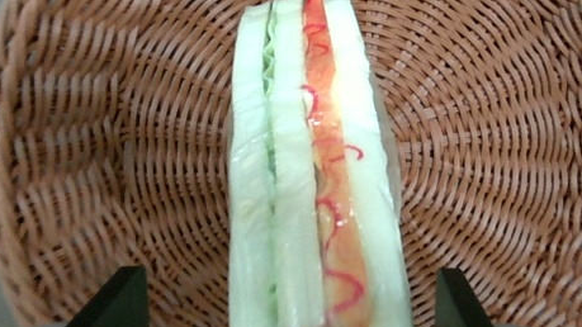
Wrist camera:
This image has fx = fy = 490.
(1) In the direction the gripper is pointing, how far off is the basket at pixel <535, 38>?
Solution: 8.2 centimetres
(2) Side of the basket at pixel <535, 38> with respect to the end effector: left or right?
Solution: right
